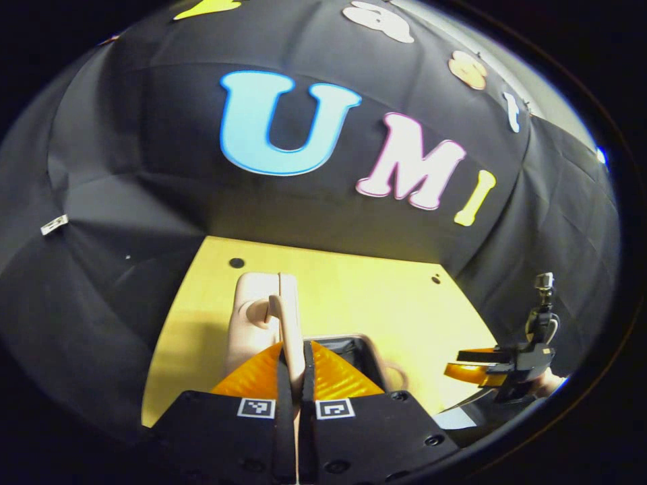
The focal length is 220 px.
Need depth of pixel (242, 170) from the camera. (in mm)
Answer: roughly 515 mm
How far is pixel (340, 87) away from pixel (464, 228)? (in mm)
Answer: roughly 844 mm
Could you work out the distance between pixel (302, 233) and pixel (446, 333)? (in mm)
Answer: roughly 669 mm
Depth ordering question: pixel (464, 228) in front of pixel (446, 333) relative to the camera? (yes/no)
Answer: no
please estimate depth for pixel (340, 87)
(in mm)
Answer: roughly 395 mm
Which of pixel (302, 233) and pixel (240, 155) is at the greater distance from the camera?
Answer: pixel (302, 233)
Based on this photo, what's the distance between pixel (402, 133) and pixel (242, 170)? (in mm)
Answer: roughly 453 mm
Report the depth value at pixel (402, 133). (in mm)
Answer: roughly 514 mm
